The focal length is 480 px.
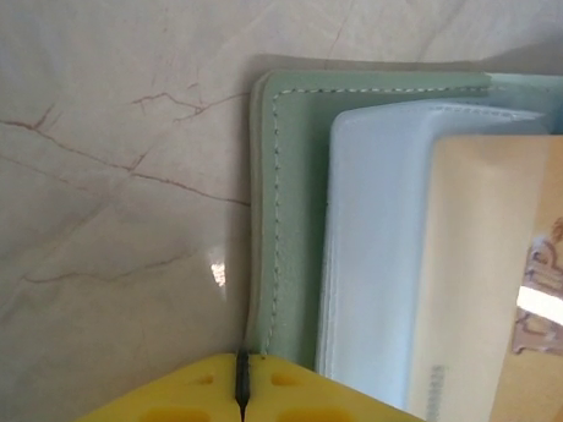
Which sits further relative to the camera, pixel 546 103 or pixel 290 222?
pixel 546 103

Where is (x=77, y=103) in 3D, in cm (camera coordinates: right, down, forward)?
(-2.8, -1.5, 6.4)

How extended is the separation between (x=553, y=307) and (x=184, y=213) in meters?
0.082

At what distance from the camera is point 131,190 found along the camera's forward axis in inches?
2.82

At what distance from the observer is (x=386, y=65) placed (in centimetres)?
9.4

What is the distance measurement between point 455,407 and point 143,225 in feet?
0.284

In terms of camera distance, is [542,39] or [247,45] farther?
[542,39]

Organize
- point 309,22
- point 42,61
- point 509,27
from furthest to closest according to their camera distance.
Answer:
1. point 509,27
2. point 309,22
3. point 42,61

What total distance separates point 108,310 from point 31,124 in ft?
0.103

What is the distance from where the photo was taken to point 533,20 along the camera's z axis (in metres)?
0.116

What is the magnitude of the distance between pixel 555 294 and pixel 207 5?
9.1 centimetres

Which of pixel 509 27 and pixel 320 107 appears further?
pixel 509 27

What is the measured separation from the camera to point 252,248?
0.087 m

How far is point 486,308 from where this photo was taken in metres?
0.108

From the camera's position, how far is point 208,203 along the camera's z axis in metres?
0.080

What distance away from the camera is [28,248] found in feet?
0.214

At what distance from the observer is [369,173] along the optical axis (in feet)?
0.297

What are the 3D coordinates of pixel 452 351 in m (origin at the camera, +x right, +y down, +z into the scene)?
(0.038, 0.031, 0.111)

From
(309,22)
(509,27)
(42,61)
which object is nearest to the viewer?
(42,61)

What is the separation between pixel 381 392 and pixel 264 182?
56 millimetres

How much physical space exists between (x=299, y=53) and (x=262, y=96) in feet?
0.034

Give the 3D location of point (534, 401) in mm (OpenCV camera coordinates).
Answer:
(57, 43, 115)

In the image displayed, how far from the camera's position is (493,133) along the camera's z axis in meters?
0.104
